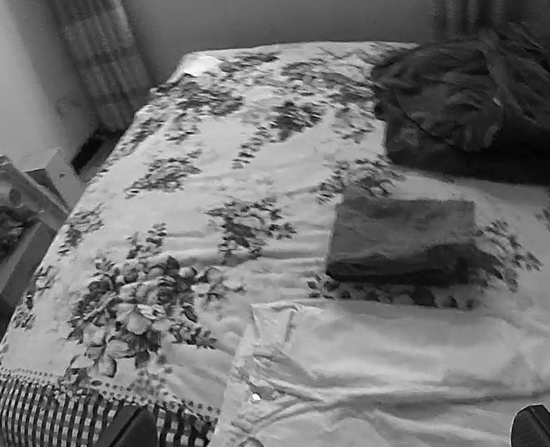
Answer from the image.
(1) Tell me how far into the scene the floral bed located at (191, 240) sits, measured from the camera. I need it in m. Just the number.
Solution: 1.051
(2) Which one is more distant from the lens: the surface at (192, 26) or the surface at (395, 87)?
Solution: surface at (192, 26)
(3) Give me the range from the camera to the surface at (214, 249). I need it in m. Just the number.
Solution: 1.017
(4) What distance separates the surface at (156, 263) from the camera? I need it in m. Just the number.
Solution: 1.019
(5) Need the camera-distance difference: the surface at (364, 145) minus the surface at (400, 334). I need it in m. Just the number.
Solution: 0.421
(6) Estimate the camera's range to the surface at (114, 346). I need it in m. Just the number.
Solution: 0.881
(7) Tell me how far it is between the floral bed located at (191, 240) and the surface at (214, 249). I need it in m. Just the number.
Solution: 0.074
